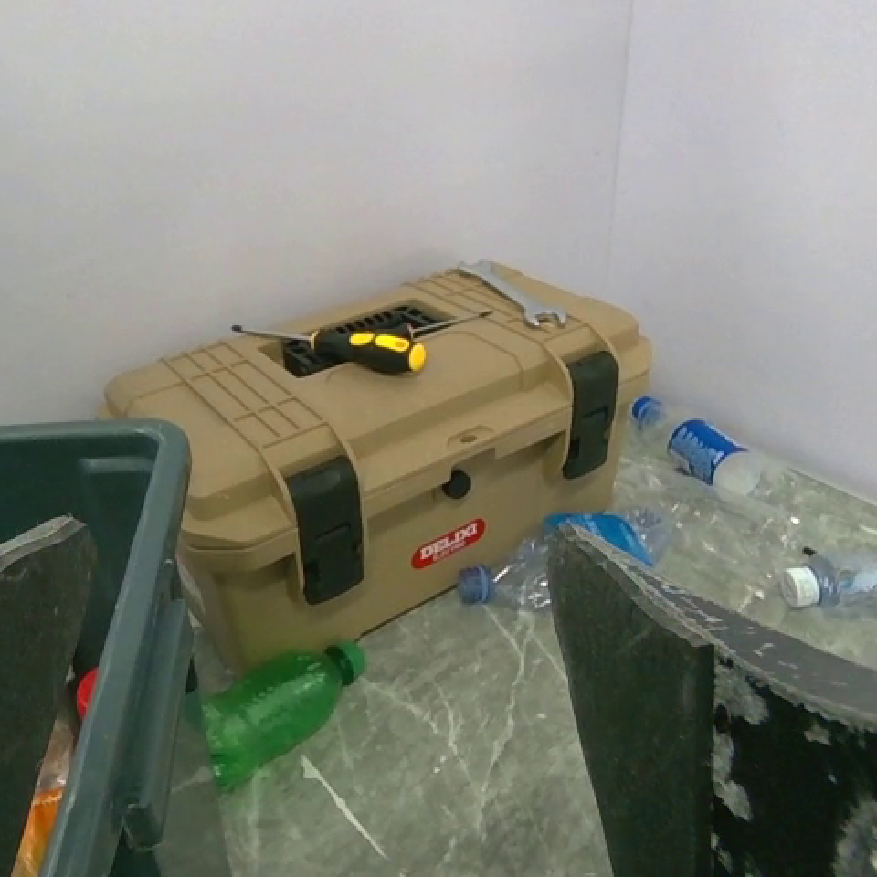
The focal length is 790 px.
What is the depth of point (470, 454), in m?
0.598
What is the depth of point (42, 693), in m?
0.127
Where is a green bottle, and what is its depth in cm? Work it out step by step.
Position in the image: (267, 713)
Edges: (257, 669), (304, 738)
Span in pixels = sqrt((304 - 257)**2 + (738 - 669)**2) = 83 px
Physical span ~ 6.2 cm
Distance from the camera = focal length * physical span / span in pixels = 790 * 6.2 / 83 = 59.0 cm
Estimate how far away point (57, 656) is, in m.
0.133
